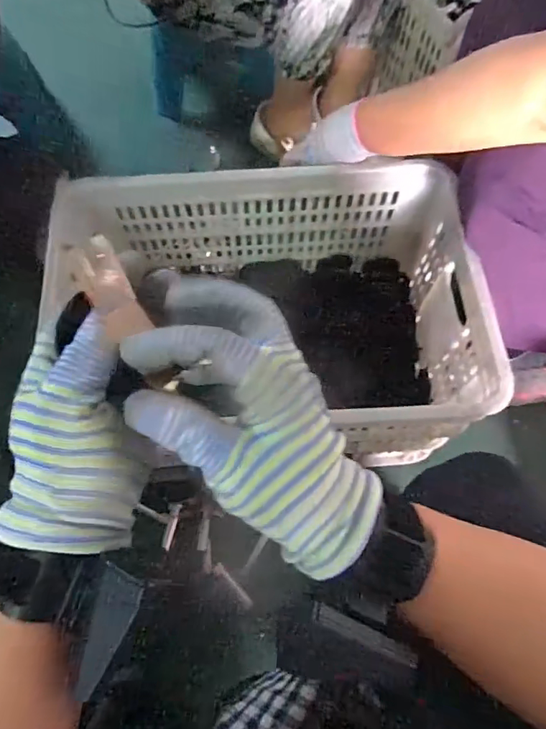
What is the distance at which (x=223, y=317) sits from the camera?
25.6 cm

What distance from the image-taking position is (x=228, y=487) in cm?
22.7

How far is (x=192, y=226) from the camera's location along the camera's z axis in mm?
737

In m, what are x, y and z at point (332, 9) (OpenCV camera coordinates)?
(0.085, -0.511, 0.710)

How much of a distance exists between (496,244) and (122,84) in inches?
37.98

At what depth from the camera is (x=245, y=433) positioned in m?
0.23

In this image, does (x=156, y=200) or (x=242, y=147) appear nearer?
(x=156, y=200)

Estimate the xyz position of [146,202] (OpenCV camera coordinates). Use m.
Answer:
(-0.178, -0.227, 0.691)

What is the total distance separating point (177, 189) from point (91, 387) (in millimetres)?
505

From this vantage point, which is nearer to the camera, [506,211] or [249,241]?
[506,211]

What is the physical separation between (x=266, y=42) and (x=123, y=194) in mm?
396

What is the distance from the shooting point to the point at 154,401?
227mm

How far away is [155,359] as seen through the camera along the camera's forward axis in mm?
232

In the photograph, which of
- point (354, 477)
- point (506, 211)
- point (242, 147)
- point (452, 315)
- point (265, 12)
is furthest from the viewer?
point (242, 147)

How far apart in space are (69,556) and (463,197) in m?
0.56

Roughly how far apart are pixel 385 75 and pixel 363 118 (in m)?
0.52

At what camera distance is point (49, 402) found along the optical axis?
0.23 metres

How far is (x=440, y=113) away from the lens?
21.32 inches

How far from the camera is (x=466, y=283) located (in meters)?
0.62

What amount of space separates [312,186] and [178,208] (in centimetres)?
19.4

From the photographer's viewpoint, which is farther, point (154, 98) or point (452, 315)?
point (154, 98)

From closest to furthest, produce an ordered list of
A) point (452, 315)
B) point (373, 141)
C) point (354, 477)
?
1. point (354, 477)
2. point (373, 141)
3. point (452, 315)

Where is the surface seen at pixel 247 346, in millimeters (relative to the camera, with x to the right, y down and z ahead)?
(-12, -8, 229)
